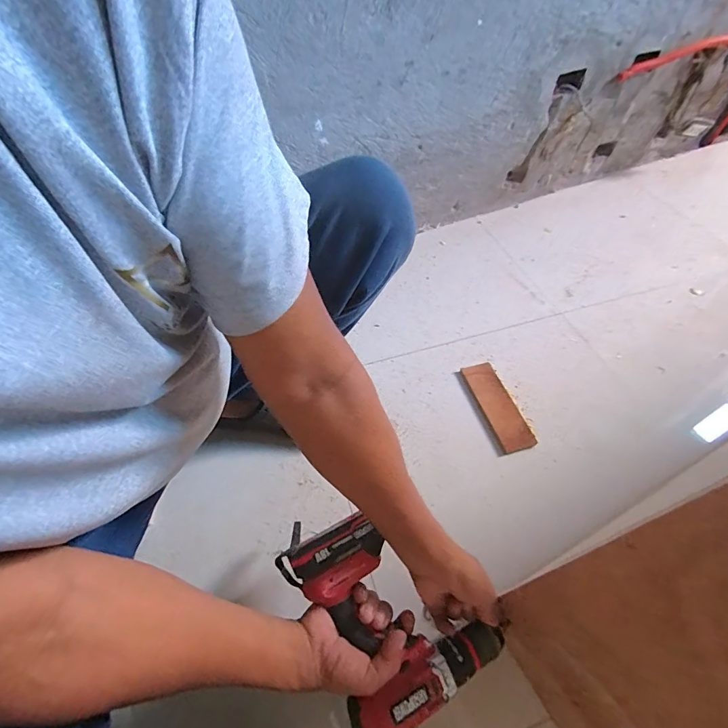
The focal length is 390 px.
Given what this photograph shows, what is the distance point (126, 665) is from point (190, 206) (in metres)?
0.312

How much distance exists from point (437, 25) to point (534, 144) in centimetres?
47.4

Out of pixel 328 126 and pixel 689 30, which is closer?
pixel 328 126

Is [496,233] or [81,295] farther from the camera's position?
[496,233]

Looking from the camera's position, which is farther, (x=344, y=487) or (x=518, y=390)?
(x=518, y=390)

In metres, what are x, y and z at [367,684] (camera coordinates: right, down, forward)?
(0.004, 0.329, 0.401)

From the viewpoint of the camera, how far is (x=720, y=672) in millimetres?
226

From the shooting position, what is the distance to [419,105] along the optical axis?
85.8cm

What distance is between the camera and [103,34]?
146 millimetres

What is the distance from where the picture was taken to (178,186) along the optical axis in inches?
7.78

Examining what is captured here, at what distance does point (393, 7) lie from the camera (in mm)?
711

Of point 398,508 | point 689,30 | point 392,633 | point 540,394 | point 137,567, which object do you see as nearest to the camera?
point 137,567

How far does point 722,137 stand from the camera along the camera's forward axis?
1.478 meters

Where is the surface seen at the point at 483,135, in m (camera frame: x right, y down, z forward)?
(0.306, -0.584, 0.996)

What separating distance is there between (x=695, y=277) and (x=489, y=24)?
2.576ft

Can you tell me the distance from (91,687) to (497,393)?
69.8cm

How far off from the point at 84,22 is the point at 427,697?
57.8 cm

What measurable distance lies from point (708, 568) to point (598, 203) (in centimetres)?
129.2

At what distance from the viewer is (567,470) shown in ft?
2.244

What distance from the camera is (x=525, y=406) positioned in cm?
75.9

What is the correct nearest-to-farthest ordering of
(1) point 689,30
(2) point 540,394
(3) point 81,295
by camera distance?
(3) point 81,295 → (2) point 540,394 → (1) point 689,30

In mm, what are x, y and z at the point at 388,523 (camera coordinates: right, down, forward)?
(25, 168, 411)

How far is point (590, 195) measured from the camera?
4.059 feet
